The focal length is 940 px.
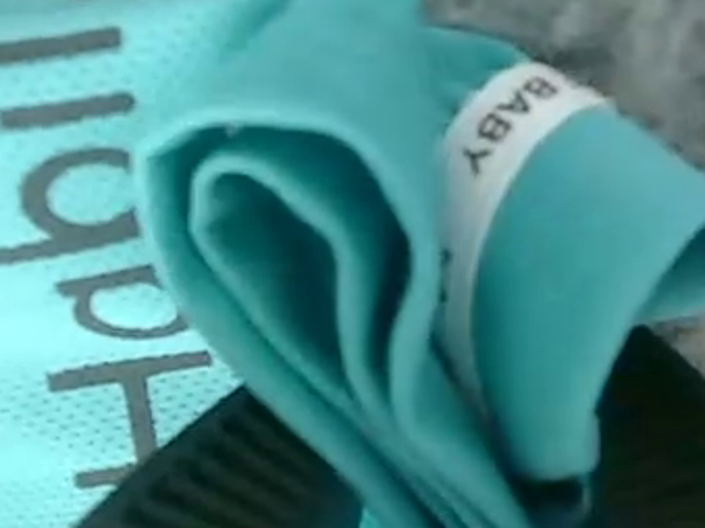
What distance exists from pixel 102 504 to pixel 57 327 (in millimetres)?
30

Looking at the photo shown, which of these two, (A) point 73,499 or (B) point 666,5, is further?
(A) point 73,499

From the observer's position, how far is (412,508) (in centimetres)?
10.7

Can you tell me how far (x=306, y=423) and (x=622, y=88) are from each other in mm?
53

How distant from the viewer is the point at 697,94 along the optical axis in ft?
0.35

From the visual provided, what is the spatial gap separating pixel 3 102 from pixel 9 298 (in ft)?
0.08

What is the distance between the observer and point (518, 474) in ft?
0.34

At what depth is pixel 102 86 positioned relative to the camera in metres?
0.10

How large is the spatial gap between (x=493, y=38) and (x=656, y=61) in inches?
0.79

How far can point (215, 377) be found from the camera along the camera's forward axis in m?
0.12

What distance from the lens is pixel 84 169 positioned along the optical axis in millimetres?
110

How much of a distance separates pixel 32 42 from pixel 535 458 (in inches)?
2.75

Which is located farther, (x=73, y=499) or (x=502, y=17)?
(x=73, y=499)

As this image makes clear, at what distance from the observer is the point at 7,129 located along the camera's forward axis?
109 millimetres

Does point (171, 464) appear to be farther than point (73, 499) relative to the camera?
No

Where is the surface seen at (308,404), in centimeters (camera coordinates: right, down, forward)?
(-0.5, 1.5, 10.6)

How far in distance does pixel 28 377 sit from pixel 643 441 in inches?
2.93

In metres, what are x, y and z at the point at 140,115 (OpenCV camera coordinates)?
(-0.023, -0.016, 0.106)

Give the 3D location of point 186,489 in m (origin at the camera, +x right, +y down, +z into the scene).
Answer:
(-0.016, 0.022, 0.099)

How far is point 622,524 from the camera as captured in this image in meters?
0.09

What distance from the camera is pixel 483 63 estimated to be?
0.10m
